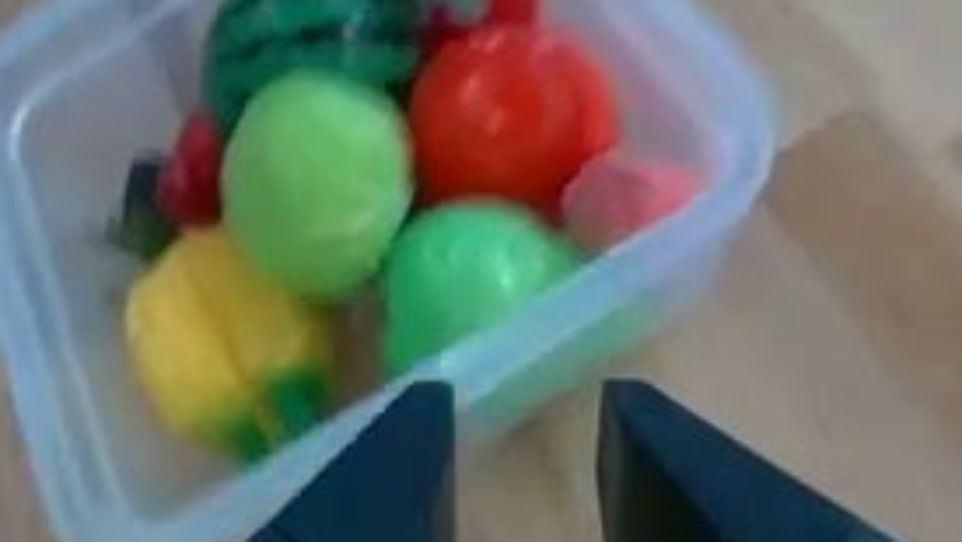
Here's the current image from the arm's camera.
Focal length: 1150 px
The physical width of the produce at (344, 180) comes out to 47 mm.
